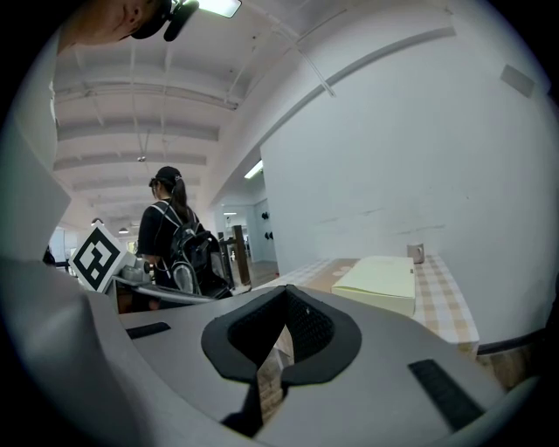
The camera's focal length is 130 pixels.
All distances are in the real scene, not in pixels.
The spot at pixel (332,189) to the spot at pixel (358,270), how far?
61.4 centimeters
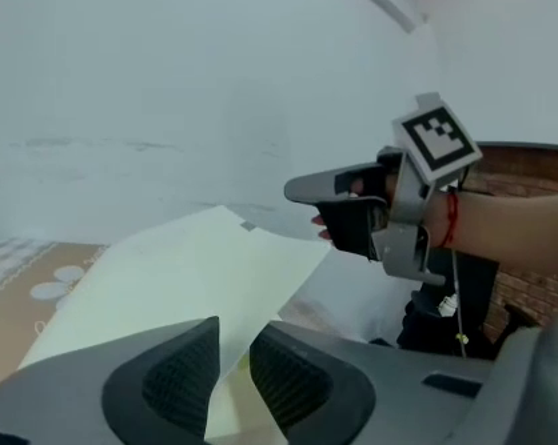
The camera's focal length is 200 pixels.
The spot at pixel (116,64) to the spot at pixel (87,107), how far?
14.5 centimeters
